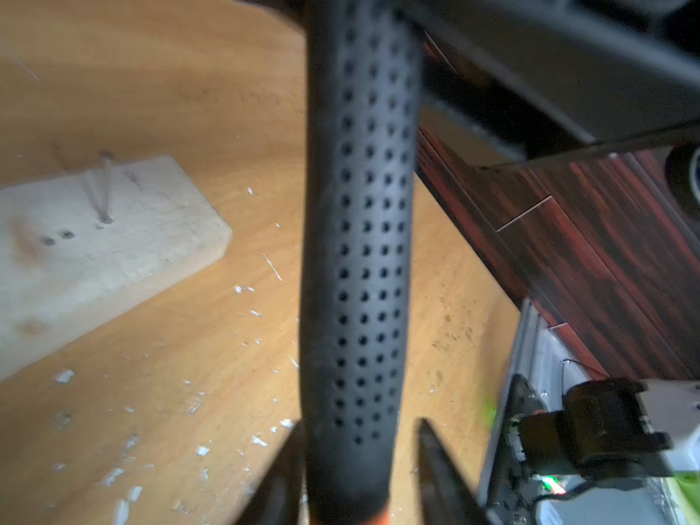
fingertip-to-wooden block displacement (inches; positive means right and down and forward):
[-6.3, -0.5, 3.3]
